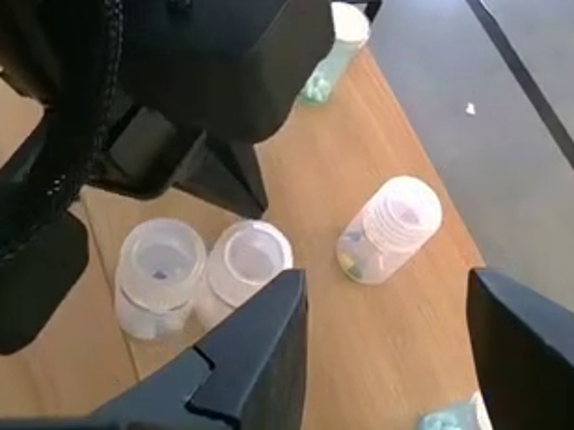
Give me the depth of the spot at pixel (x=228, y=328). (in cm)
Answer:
8.2 cm
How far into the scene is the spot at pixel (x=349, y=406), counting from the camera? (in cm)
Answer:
28.9 cm
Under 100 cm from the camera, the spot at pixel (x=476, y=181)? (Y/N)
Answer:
N
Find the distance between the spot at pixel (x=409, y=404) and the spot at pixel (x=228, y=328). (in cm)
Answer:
23.9 cm
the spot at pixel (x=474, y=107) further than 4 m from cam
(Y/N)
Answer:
N
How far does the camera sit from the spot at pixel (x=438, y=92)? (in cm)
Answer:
183.2 cm
